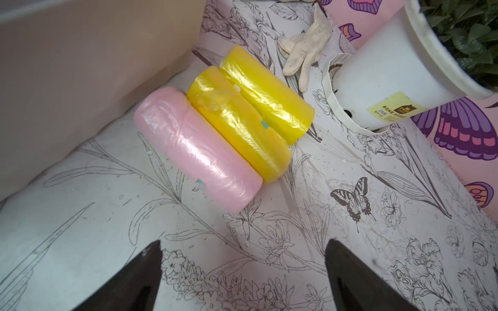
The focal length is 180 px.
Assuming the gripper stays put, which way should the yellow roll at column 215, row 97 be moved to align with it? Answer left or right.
Right
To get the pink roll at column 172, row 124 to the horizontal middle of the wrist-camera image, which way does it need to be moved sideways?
Right
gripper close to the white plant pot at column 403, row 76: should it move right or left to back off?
Left
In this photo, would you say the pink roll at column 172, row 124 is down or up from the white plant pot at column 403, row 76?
Down
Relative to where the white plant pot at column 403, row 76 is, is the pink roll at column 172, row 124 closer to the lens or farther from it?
Closer
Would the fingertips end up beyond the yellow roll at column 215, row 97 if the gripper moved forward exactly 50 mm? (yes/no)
No
